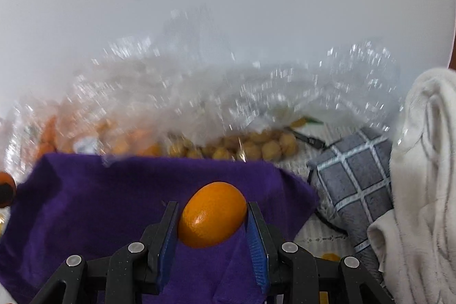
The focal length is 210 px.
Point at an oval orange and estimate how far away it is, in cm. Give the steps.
Position in the image: (215, 211)
Edge pixels: (184, 243), (238, 189)
Apparent span = √((238 - 184)² + (243 - 189)²) = 76 px
Real span ≈ 4.0 cm
Depth = focal length · real span / apparent span = 210 · 4.0 / 76 = 11.1 cm
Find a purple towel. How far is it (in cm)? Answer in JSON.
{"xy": [84, 207], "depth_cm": 22.0}
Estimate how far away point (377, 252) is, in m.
0.12
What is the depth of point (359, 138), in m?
0.18
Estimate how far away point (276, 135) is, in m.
0.23
